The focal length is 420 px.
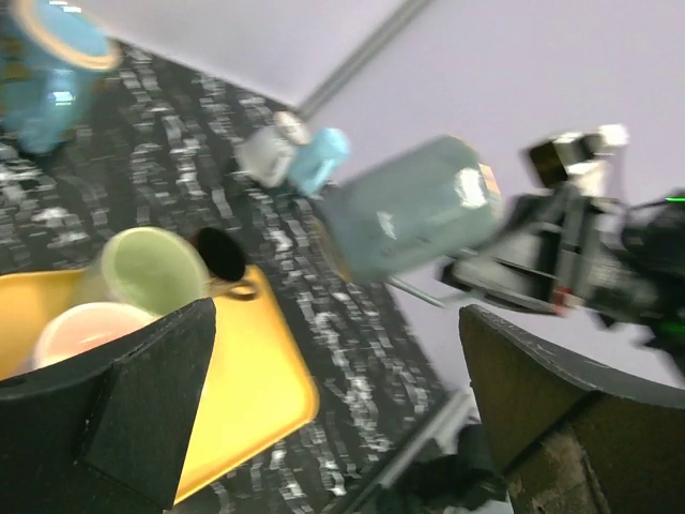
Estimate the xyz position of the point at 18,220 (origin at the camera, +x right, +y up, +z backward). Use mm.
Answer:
(-294, 37, -372)

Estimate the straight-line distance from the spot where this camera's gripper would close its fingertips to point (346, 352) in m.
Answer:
0.499

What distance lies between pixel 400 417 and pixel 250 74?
69.5cm

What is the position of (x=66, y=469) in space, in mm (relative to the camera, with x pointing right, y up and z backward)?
(-46, -35, -69)

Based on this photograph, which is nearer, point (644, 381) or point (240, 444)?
point (644, 381)

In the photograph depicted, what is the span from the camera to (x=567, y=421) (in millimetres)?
80

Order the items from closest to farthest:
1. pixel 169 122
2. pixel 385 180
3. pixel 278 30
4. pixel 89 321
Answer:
pixel 385 180, pixel 89 321, pixel 169 122, pixel 278 30

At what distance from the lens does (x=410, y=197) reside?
26.3 centimetres

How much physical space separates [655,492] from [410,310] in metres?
0.818

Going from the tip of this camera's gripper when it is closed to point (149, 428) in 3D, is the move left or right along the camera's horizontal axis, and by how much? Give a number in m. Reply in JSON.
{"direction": "left", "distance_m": 0.044}

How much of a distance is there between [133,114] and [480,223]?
1.630ft

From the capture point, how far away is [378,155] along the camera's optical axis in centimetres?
91.9

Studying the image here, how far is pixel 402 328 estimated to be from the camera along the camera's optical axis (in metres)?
0.807

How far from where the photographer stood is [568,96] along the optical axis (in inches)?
28.30

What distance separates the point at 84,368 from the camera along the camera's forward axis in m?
0.083

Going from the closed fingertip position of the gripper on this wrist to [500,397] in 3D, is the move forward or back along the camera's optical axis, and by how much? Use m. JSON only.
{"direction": "back", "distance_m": 0.036}

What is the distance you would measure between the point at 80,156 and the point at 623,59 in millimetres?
804

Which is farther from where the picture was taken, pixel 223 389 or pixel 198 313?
pixel 223 389

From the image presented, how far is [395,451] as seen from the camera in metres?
0.600

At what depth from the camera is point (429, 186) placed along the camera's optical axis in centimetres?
26.5

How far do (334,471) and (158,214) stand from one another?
0.373 m

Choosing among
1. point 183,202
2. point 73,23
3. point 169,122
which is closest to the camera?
point 73,23

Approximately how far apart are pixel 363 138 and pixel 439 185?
0.707m

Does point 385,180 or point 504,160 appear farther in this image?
point 504,160

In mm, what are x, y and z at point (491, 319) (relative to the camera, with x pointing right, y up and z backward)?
(44, -17, -124)

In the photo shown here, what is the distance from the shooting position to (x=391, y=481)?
55.4 centimetres

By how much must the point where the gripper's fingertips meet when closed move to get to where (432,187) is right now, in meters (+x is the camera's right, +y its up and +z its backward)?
(0.058, 0.065, -0.115)
